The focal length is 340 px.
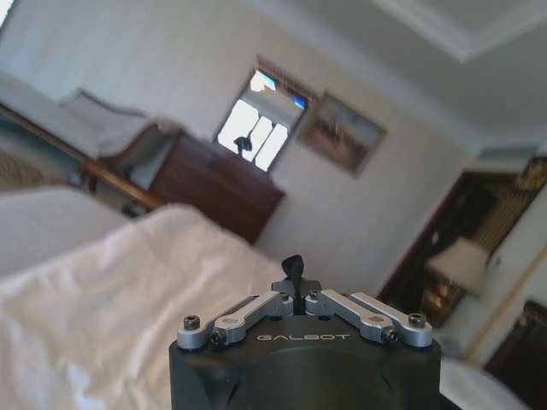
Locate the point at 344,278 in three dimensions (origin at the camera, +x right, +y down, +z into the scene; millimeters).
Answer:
(786, 776, 3807)

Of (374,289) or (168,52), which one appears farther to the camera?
(374,289)

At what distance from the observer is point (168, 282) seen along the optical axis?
94.3 cm

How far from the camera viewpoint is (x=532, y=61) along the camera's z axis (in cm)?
217.6

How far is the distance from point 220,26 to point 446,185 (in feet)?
9.572

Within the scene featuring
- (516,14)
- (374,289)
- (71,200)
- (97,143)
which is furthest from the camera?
(374,289)

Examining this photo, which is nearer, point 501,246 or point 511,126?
point 501,246

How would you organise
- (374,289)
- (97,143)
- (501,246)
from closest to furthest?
(501,246)
(97,143)
(374,289)

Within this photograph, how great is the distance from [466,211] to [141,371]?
12.136ft

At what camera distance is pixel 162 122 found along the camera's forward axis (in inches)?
110.41

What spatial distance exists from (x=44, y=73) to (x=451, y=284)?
13.792ft

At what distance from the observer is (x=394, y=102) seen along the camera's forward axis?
3.536 meters

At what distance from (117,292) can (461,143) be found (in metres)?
3.823

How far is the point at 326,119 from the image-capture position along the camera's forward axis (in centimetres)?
353.0

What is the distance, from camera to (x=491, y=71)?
2.493m

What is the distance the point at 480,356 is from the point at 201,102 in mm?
3214

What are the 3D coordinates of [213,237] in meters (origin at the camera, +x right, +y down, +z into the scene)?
(-0.278, 0.125, 1.517)

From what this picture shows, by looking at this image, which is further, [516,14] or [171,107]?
[171,107]

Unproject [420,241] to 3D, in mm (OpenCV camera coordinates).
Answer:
(1575, 337, 3638)

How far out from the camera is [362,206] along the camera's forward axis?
3689 millimetres

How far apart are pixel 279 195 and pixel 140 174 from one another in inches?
55.88

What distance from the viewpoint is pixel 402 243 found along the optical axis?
3764 mm

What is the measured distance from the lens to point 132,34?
3.336 metres
